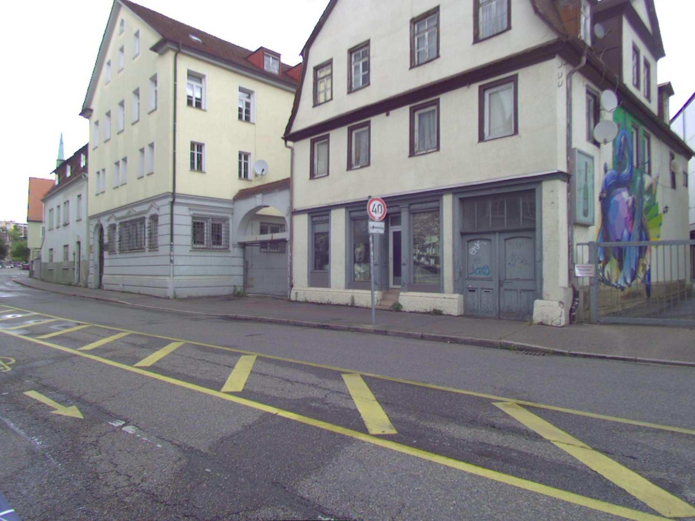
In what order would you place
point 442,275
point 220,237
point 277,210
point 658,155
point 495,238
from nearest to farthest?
point 495,238
point 442,275
point 658,155
point 277,210
point 220,237

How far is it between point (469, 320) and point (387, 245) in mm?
4177

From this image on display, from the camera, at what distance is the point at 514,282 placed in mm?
11823

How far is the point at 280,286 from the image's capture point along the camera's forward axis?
22.7 m

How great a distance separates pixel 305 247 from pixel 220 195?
5862mm

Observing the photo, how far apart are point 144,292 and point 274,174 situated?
860 cm

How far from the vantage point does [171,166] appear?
18388 millimetres

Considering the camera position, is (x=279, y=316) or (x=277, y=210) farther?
(x=277, y=210)

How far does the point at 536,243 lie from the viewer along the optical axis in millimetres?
11497

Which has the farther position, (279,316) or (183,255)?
(183,255)

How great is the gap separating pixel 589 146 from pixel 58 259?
35.5 m

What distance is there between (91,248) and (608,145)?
1056 inches

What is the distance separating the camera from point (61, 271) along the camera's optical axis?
31.4m

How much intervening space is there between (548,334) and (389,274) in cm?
611

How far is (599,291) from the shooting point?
1109 centimetres

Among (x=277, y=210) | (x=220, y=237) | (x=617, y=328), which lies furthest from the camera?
(x=220, y=237)

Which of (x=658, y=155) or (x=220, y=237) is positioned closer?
(x=658, y=155)

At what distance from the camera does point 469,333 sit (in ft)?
32.1

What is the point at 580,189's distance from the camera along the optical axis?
38.2ft

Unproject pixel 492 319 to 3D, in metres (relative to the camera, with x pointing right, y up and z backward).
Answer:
(3.88, -1.54, -12.02)

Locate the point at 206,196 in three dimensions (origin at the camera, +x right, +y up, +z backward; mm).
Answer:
(-6528, 2869, -19576)

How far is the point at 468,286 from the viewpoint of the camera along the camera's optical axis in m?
12.7

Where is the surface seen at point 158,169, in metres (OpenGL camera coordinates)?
(-8.54, 3.98, -18.96)
